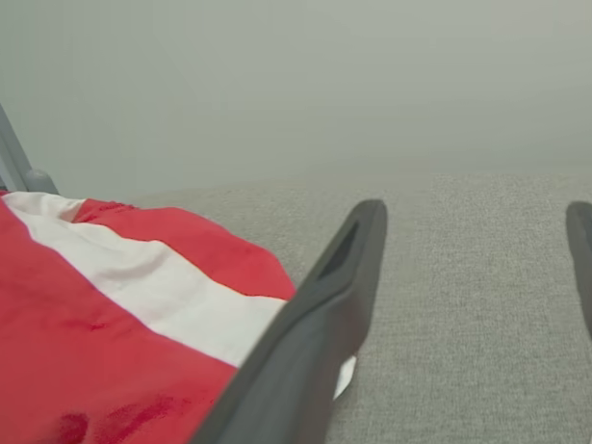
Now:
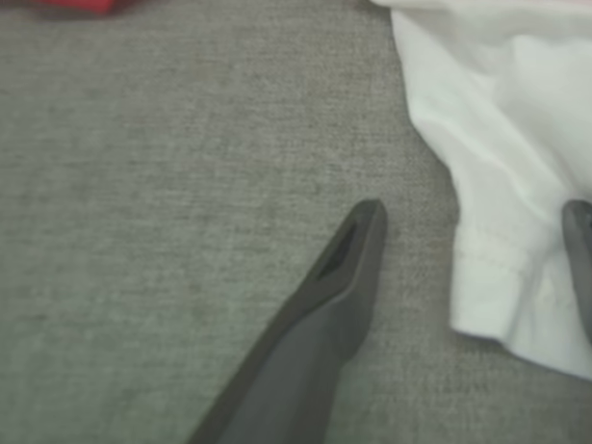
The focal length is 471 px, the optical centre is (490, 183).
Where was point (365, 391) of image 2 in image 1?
out of view
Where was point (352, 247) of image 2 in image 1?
on the gripper
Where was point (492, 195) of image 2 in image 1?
out of view
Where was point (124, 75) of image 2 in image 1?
out of view
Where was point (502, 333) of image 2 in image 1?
out of view
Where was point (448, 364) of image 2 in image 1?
out of view
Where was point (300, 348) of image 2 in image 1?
on the gripper
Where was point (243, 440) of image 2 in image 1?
on the gripper
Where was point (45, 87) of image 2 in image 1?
out of view
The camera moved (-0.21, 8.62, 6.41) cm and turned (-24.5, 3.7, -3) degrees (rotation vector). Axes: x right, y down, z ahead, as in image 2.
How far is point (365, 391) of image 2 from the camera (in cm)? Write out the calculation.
Match in image 1: out of view, so can't triangulate
Estimated depth ≈ 8.5 cm
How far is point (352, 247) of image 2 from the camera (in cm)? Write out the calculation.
Match in image 1: it moves with the camera, so can't triangulate
Estimated depth ≈ 8.7 cm
